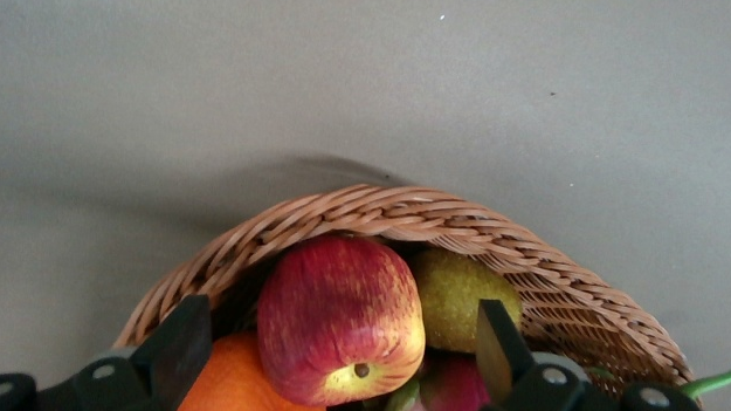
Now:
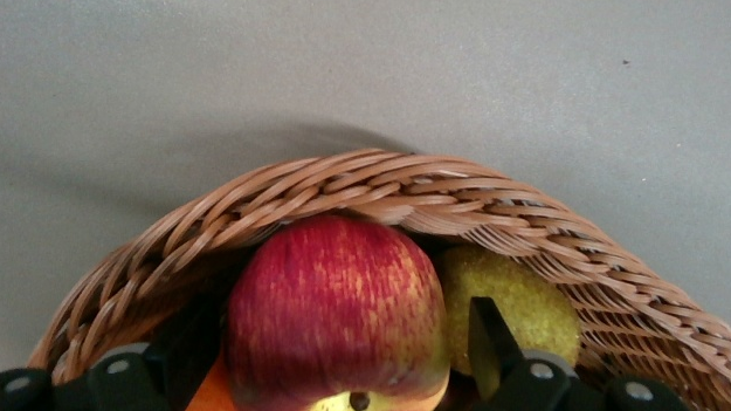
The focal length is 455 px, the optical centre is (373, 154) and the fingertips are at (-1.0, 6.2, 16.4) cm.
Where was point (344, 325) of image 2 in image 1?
[350, 317]
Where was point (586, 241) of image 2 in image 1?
[522, 242]
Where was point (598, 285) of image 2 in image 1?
[532, 273]
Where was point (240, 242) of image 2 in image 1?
[263, 261]
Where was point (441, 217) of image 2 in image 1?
[413, 231]
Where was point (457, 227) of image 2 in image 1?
[426, 236]
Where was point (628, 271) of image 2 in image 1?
[554, 261]
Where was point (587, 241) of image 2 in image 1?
[523, 242]
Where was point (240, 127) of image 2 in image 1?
[247, 162]
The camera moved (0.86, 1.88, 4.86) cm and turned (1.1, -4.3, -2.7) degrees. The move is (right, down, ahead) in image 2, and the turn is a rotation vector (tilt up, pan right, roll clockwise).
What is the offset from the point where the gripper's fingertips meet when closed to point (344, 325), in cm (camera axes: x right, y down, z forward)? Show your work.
Match in image 1: (350, 317)
Lens distortion: small
Without the rotation = (350, 317) rotated by (-1.1, 4.3, 2.7) degrees = (376, 326)
Parallax in x = 376 - 344 = 32 px
Pixels from centre = 376 - 373 = 3 px
Depth = (focal length × move right - pixels from centre × move ahead) / parallax = (455 × 0.86 - 3 × 4.86) / 32 = (391.3 - 14.58) / 32 = 376.72 / 32 = 11.8 cm
Right of the camera = (x - centre x) × depth / focal length = (344 - 373) × 11.8 / 455 = -0.8 cm
Down from the camera = (y - centre y) × depth / focal length = (325 - 154) × 11.8 / 455 = 4.4 cm
From the fingertips = (right, down, depth) - fingertips = (-0.8, 4.4, 11.8) - (-1.0, 6.2, 16.4) = (0.2, -1.8, -4.6) cm
Between the fingers? no
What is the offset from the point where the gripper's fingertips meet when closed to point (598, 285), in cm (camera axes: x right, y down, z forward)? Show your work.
Match in image 1: (532, 273)
Lens distortion: small
Without the rotation = (532, 273) rotated by (-1.1, 4.3, 2.7) degrees = (566, 295)
Parallax in x = 566 - 598 = -32 px
Pixels from centre = 566 - 373 = 193 px
Depth = (focal length × move right - pixels from centre × move ahead) / parallax = (455 × 0.86 - 193 × 4.86) / (-32) = (391.3 - 937.98) / (-32) = -546.68 / (-32) = 17.1 cm
Right of the camera = (x - centre x) × depth / focal length = (598 - 373) × 17.1 / 455 = 8.5 cm
Down from the camera = (y - centre y) × depth / focal length = (285 - 154) × 17.1 / 455 = 4.9 cm
From the fingertips = (right, down, depth) - fingertips = (8.5, 4.9, 17.1) - (-1.0, 6.2, 16.4) = (9.5, -1.3, 0.7) cm
Between the fingers? no
